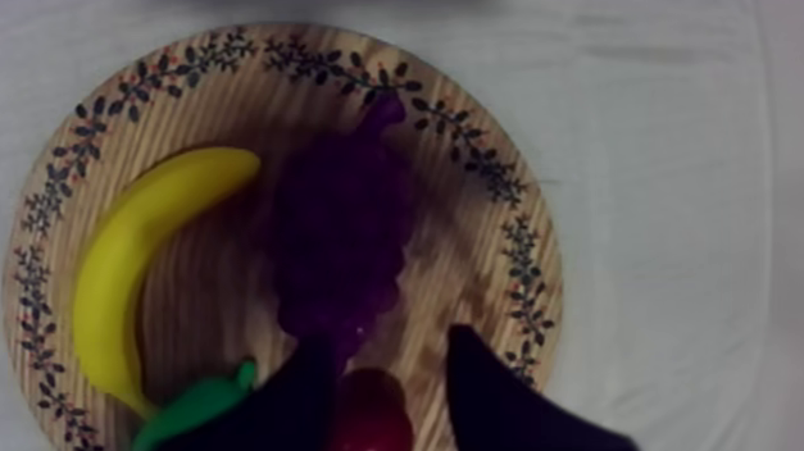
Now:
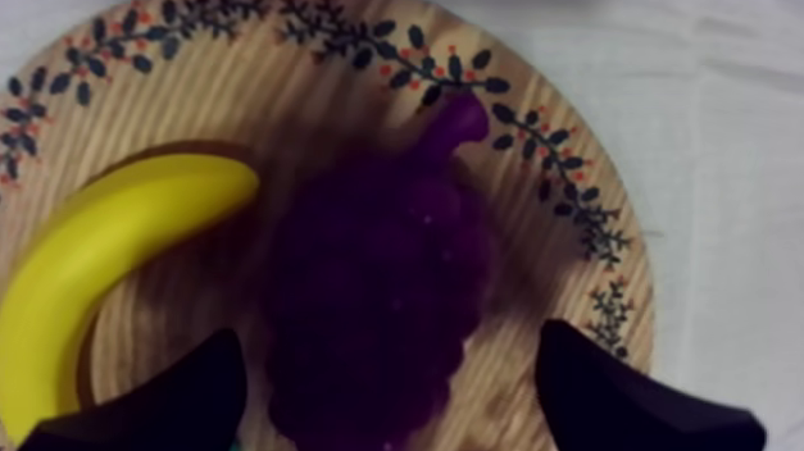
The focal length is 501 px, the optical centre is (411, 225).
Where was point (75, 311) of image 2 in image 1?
[139, 258]
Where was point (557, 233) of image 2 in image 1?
[468, 184]
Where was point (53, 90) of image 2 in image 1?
[110, 112]
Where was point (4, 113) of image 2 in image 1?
[74, 130]
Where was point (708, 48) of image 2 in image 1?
[580, 38]
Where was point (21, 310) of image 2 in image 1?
[99, 261]
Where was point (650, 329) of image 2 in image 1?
[556, 253]
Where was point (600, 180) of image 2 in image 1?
[496, 143]
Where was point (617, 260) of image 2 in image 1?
[518, 201]
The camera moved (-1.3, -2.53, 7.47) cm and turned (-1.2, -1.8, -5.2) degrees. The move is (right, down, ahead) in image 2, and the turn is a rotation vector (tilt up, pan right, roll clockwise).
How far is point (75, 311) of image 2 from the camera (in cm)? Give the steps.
Match in image 1: (139, 258)
Lens distortion: too large to triangulate
Estimated depth ~ 12.0 cm
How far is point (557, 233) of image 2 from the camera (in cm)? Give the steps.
Match in image 1: (468, 184)
Lens distortion: small
Corrected for the turn = (468, 184) rotated by (1.2, 1.8, 5.2) degrees = (488, 179)
Shift in x = 488 - 557 = -69 px
Pixels from centre = 488 - 411 = 77 px
Depth = (focal length * move right - pixels from centre * move ahead) / shift = (501 * (-1.3) - 77 * 7.47) / (-69) = (-651.3 - 575.19) / (-69) = -1226.49 / (-69) = 17.8 cm
